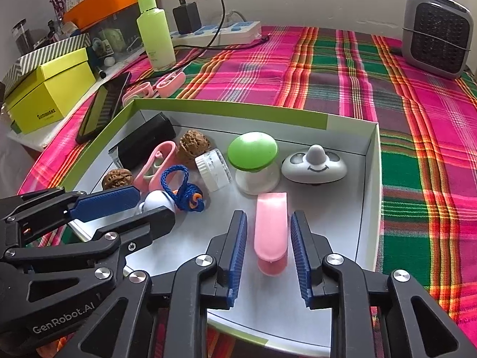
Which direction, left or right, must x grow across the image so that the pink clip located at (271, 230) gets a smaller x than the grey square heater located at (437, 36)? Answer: Right
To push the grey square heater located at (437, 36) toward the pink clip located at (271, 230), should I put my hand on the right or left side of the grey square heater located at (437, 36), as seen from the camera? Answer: Right
